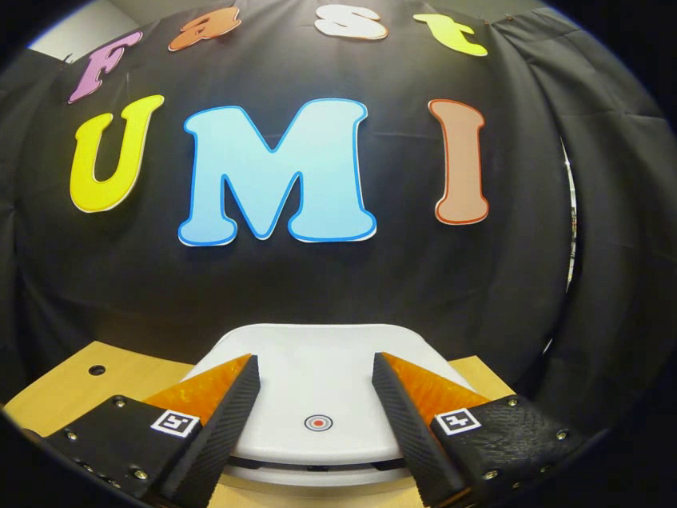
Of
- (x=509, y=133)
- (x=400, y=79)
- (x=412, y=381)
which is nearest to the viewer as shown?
(x=412, y=381)

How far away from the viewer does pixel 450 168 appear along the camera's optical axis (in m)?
0.446

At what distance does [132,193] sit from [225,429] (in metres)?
0.536

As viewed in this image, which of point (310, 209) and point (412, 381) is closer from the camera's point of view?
point (412, 381)

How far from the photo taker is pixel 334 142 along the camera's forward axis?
1.303ft

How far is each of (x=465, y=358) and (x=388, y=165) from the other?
602mm

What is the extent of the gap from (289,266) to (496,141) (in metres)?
0.559

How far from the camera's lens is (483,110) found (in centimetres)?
43.0

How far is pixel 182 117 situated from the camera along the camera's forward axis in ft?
1.206

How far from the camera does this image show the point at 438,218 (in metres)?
0.468

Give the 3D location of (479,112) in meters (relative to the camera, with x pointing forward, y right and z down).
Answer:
(0.430, 0.334, -0.363)

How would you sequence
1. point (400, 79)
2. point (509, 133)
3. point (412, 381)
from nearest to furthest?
point (412, 381), point (400, 79), point (509, 133)

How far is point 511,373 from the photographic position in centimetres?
54.4

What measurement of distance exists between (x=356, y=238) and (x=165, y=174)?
0.393 m

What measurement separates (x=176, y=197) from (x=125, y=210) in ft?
0.460

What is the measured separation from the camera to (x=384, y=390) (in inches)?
4.72

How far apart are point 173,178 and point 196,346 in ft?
1.373

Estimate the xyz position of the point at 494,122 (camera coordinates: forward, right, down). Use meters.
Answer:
(0.439, 0.380, -0.348)

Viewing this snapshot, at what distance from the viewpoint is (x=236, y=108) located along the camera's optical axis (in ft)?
1.232

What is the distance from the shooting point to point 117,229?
388 millimetres

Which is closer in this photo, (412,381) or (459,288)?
(412,381)

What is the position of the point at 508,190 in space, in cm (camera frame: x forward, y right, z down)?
(48.0, 40.5, -16.6)

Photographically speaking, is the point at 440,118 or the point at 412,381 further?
the point at 440,118
